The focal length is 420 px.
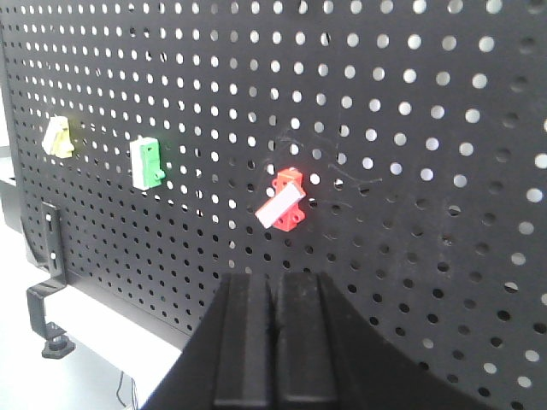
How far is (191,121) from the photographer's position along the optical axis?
316mm

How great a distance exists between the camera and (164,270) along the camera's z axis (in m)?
0.376

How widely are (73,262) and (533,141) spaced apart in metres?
0.452

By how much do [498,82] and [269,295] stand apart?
161 mm

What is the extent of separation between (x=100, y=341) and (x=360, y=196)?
1.036 feet

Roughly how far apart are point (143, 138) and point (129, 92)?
0.040 meters

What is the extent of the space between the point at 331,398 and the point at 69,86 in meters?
0.409

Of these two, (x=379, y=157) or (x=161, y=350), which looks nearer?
(x=379, y=157)

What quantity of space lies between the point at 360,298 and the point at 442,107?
12.4 cm

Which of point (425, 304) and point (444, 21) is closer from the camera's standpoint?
point (444, 21)

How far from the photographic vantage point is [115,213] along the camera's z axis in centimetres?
39.9

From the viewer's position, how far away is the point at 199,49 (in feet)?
0.967

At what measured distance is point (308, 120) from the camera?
0.259m

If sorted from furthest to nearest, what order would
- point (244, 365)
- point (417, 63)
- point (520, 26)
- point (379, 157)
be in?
1. point (379, 157)
2. point (417, 63)
3. point (520, 26)
4. point (244, 365)

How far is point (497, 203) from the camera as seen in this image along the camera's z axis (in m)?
0.209

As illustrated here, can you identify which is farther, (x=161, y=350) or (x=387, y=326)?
(x=161, y=350)

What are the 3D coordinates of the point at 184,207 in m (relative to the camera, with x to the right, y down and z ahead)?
(-0.072, 0.013, 0.344)

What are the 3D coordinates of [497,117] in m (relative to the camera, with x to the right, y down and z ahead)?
(0.105, -0.035, 0.200)

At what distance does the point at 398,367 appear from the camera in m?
0.071

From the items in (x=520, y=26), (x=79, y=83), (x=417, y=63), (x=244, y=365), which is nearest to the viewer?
(x=244, y=365)

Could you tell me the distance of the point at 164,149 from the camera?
340 mm

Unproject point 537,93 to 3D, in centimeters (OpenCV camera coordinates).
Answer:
(11.7, -4.4, 18.9)

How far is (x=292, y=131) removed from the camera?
26.7cm
